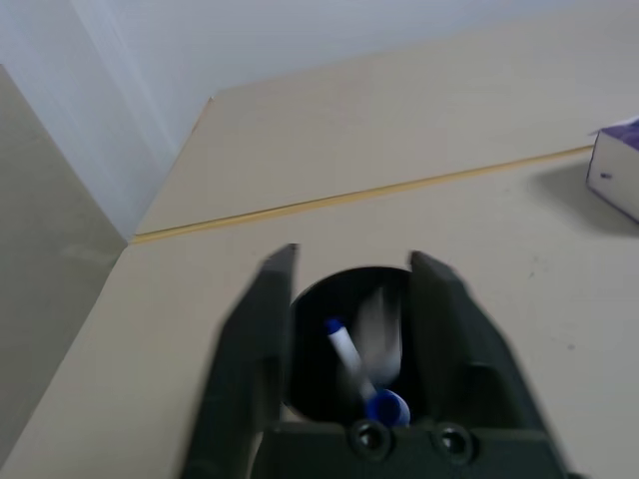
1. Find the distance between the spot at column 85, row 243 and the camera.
About 101.5 cm
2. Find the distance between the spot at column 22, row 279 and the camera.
About 83.5 cm
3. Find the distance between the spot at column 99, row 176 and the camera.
About 108.9 cm
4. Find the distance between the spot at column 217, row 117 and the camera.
About 75.7 cm
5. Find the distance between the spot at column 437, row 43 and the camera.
About 80.9 cm
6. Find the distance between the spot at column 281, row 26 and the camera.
About 99.2 cm
